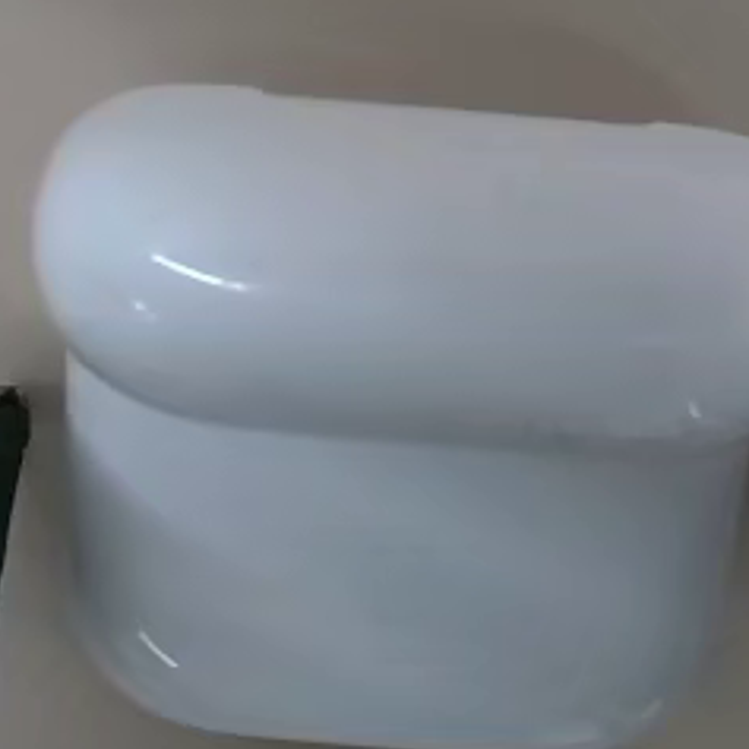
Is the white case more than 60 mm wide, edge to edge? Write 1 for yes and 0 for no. 0
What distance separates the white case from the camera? 85 mm
